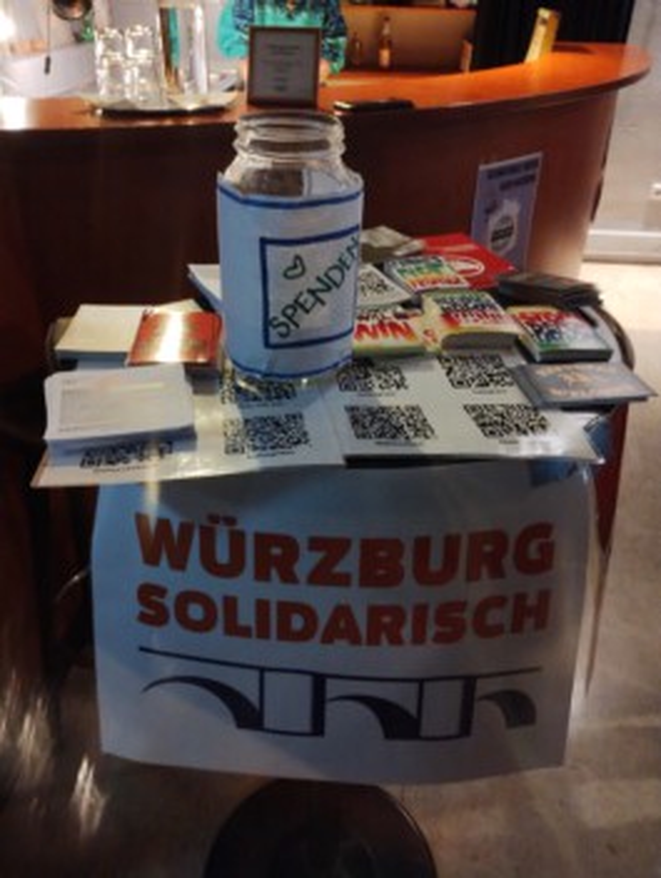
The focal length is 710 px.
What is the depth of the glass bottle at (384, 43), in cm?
364.0
